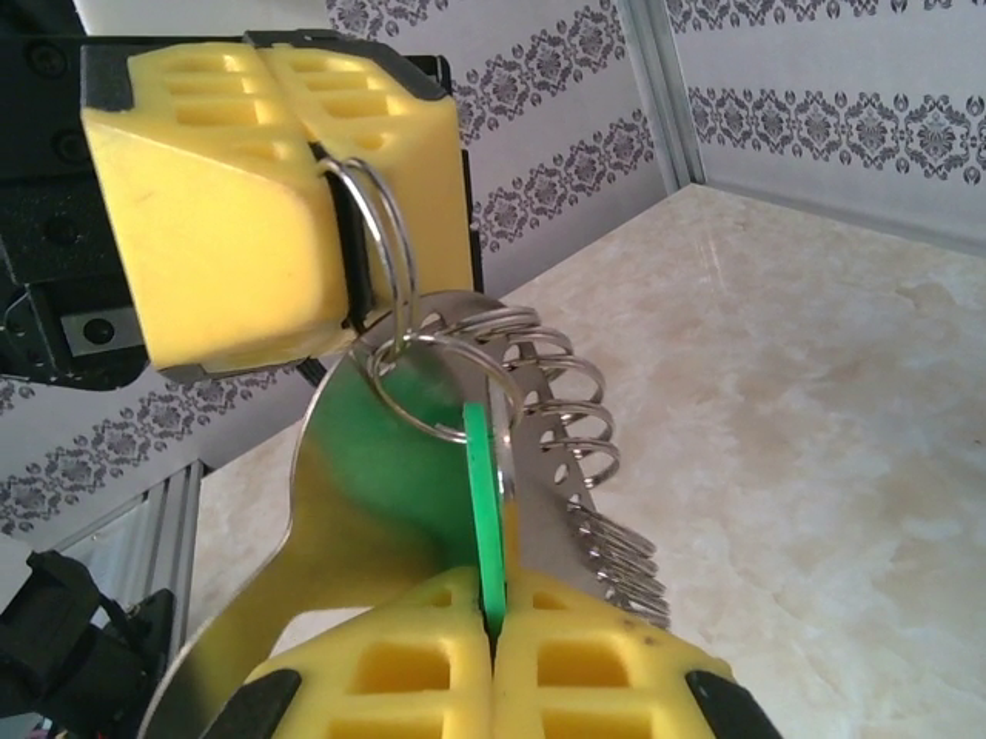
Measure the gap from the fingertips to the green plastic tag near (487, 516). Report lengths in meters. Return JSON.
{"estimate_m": 0.028}
